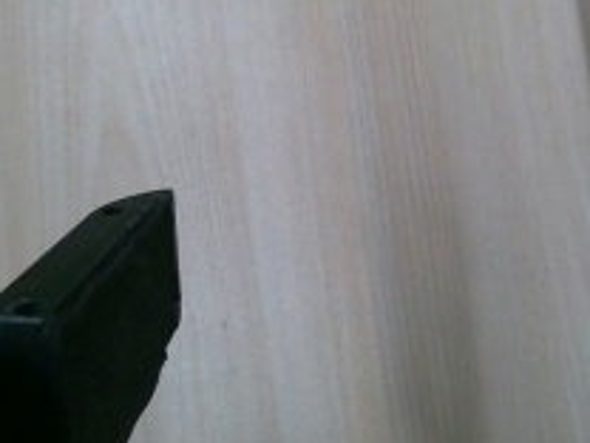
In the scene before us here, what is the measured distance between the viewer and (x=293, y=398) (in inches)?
7.07

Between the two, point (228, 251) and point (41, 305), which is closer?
point (41, 305)

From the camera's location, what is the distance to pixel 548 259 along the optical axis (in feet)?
0.546

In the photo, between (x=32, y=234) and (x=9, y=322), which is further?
(x=32, y=234)

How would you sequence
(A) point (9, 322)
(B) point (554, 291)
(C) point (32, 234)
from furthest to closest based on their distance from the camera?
1. (C) point (32, 234)
2. (B) point (554, 291)
3. (A) point (9, 322)

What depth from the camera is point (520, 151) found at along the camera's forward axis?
16.7 centimetres

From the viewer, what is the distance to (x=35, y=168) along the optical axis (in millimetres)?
190

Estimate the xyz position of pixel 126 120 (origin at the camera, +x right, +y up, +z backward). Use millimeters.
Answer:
(-49, 30, -185)

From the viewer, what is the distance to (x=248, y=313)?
18.1cm

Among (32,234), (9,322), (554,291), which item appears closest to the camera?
(9,322)

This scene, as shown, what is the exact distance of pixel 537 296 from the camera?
16.7cm

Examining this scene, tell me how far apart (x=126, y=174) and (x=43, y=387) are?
12.4cm

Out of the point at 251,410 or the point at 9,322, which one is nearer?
the point at 9,322

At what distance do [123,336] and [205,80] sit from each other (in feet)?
0.375

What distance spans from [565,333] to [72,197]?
0.482ft

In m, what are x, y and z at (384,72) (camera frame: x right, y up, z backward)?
(0.026, 0.043, -0.172)

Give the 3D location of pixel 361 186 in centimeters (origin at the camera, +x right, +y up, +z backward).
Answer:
(1.9, 1.0, -17.4)

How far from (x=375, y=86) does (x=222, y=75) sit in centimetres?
4.5

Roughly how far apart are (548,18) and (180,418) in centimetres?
15.5

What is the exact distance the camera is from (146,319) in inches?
3.47

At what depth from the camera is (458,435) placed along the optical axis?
6.78 inches

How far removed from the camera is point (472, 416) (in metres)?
0.171

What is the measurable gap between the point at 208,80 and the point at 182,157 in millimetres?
24
